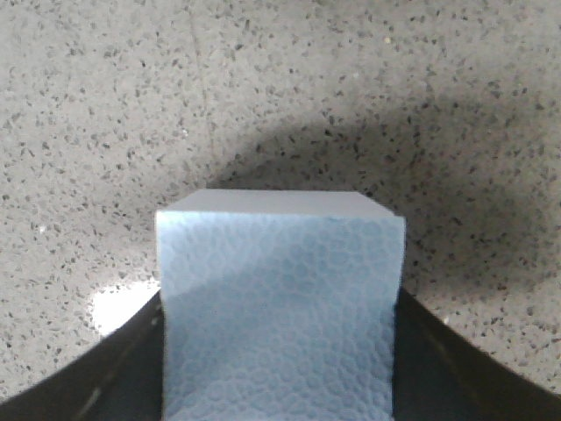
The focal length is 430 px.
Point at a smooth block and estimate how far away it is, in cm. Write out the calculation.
Pixel: (281, 280)
Edge pixels: (163, 305), (394, 305)
Size in the image = 394 - 163 = 231 px
Physical size ≈ 5.5 cm
Depth = focal length × physical size / size in the image = 430 × 5.5 / 231 = 10.2 cm
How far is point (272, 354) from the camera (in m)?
0.103
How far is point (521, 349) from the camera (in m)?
0.167
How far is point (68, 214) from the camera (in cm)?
16.8
